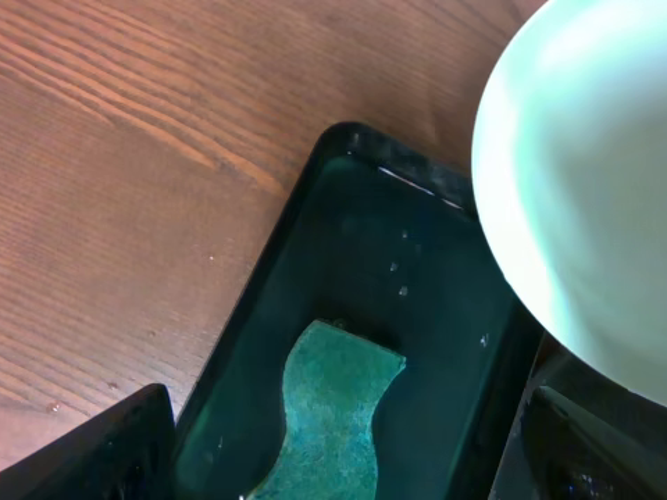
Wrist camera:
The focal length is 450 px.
Q1. How far does the arm still need to advance before the fingertips are even with the small rectangular dark green tray at x=331, y=236? Use centimeters. No need to be exact. Reply in plain English.
A1. Approximately 22 cm.

Q2. In the direction the gripper is pointing, how far off is the green sponge at x=325, y=417? Use centimeters. No need to be exact. Reply in plain English.
A2. Around 13 cm to go.

Q3. Operator here: in the gripper camera, should I jog up or down to aim at the green sponge at x=325, y=417? Reply in plain English.
A3. Camera frame says down.

Q4. Check whether the end effector's approach axis comes within 2.6 cm of the small rectangular dark green tray at x=331, y=236.
A4. no

